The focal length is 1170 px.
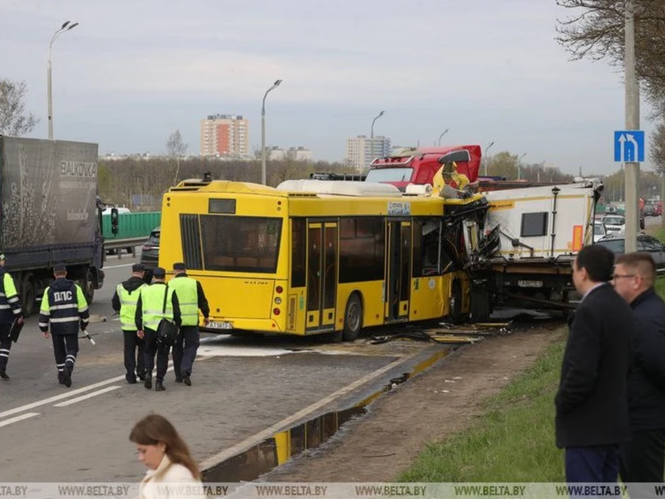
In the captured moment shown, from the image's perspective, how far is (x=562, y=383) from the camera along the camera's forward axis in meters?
5.73

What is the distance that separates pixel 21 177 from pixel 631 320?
19570 millimetres

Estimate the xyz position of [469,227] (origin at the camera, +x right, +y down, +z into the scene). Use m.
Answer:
(2.91, -0.46, 24.89)

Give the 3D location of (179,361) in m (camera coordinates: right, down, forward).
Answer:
(-2.12, 1.54, 16.17)

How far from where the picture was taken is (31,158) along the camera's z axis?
79.4 feet

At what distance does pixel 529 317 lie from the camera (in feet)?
90.8

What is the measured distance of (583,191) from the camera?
24.1 m

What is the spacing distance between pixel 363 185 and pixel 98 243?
27.0 ft

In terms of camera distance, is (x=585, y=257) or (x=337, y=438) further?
(x=337, y=438)

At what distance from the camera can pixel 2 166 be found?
23.0 m

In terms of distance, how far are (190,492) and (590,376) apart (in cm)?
198

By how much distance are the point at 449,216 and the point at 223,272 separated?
251 inches

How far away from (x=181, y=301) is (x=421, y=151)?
18.7 meters

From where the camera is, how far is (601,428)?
571 cm

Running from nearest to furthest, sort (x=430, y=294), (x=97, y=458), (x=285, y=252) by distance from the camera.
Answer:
1. (x=97, y=458)
2. (x=285, y=252)
3. (x=430, y=294)

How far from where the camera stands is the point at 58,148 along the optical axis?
25.7m

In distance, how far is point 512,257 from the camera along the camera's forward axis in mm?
24612

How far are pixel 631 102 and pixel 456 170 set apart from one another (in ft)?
24.8

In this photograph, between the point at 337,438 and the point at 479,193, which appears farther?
the point at 479,193

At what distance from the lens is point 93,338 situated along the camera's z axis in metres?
22.0

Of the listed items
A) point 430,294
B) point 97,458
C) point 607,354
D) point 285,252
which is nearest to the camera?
point 607,354

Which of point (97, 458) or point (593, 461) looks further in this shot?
point (97, 458)

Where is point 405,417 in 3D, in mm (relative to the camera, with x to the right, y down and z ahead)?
(850, 1954, 13665)
